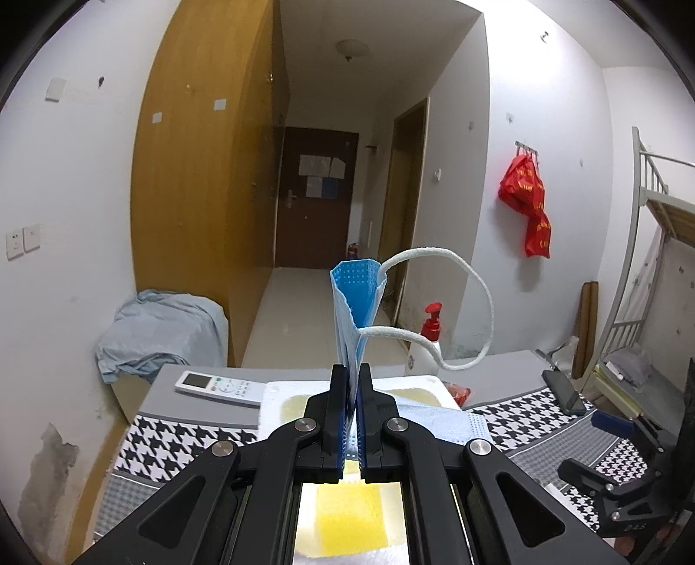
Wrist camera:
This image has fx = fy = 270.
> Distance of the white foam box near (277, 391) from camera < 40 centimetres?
Yes.
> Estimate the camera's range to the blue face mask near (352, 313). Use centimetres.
The camera is 10.6 centimetres from the blue face mask near (352, 313).
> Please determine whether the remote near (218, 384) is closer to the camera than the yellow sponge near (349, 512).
No.
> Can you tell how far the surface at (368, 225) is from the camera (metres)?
It's 3.375 metres away.
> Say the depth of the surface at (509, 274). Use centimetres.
140.6 centimetres from the camera.
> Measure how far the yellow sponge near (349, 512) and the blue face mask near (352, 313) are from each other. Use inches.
Estimated: 9.7 inches.
